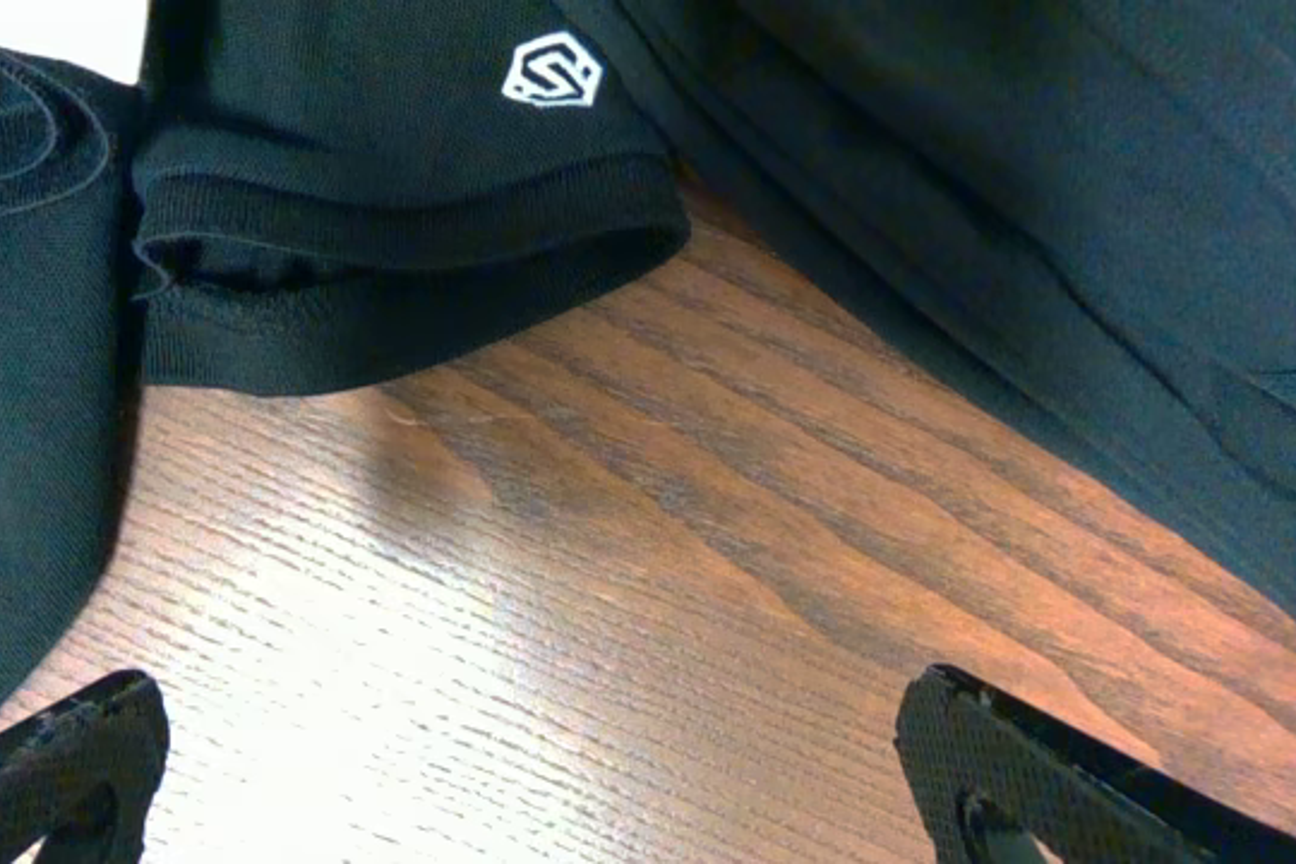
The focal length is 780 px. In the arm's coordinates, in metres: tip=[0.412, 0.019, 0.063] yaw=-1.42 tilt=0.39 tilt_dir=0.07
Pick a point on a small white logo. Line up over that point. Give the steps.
Small white logo: pixel (555, 80)
Spot straight below the gripper: (521, 568)
Offset right in the picture ≈ 0.006 m
Offset up in the picture ≈ 0.097 m
Picture right, in the arm's axes = (cos(yaw), sin(yaw)) = (cos(-1.42), sin(-1.42)) = (0.150, -0.989)
Picture up, in the arm's axes = (-sin(yaw), cos(yaw)) = (0.989, 0.150)
Move = offset right · picture right + offset up · picture up = 0.006 · (0.150, -0.989) + 0.097 · (0.989, 0.150) = (0.097, 0.009) m
New position = tip + move = (0.412, 0.019) + (0.097, 0.009) = (0.509, 0.028) m
Length of the move = √(0.097² + 0.009²) = 0.097 m
Already lined up (within 0.02 m)? 0.097 ≥ 0.02, so no
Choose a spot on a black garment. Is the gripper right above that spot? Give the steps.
Black garment: pixel (1006, 164)
Spot straight below the gripper: (521, 568)
Offset right in the picture ≈ 0.097 m
Offset up in the picture ≈ 0.084 m
Picture right, in the arm's axes = (cos(yaw), sin(yaw)) = (cos(-1.42), sin(-1.42)) = (0.150, -0.989)
Picture up, in the arm's axes = (-sin(yaw), cos(yaw)) = (0.989, 0.150)
Move = offset right · picture right + offset up · picture up = 0.097 · (0.150, -0.989) + 0.084 · (0.989, 0.150) = (0.098, -0.083) m
New position = tip + move = (0.412, 0.019) + (0.098, -0.083) = (0.510, -0.064) m
Length of the move = √(0.098² + (-0.083)²) = 0.128 m
Lined up (within 0.02 m)? 0.128 ≥ 0.02, so no
